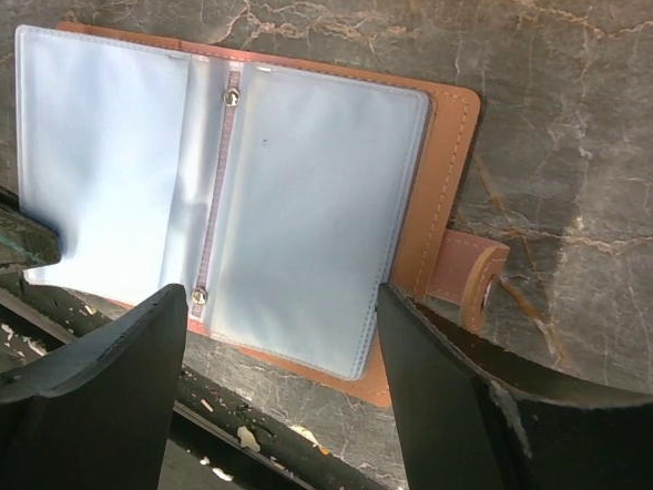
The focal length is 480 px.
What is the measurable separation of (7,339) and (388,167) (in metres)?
0.203

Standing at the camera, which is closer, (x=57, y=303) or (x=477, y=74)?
(x=477, y=74)

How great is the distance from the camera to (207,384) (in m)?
0.209

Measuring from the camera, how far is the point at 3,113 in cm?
19.8

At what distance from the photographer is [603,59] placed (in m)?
0.130

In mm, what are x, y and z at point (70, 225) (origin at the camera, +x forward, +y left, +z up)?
(172, 96, 7)

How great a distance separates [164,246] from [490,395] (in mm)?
130

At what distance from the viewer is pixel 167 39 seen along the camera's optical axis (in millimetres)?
166

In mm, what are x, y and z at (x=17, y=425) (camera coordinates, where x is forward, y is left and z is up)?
(53, 36, -21)

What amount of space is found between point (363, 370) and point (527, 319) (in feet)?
0.175

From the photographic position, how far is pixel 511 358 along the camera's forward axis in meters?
0.091

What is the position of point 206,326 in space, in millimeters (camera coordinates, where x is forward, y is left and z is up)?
(174, 44, -30)

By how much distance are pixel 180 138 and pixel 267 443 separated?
133 mm

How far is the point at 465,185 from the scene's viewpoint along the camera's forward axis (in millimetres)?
146

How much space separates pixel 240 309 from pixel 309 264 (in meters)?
0.032

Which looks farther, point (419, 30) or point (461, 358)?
point (419, 30)

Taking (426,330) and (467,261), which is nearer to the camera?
(426,330)

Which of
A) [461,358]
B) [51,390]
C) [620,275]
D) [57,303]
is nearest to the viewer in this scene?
[51,390]

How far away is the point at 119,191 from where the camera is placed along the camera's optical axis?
0.547 ft

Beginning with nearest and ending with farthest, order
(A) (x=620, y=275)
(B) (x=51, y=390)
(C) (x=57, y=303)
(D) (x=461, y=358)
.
(B) (x=51, y=390), (D) (x=461, y=358), (A) (x=620, y=275), (C) (x=57, y=303)

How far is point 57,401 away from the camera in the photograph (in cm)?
6.3

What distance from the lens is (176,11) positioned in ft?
0.539

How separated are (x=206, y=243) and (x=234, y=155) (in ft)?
0.107
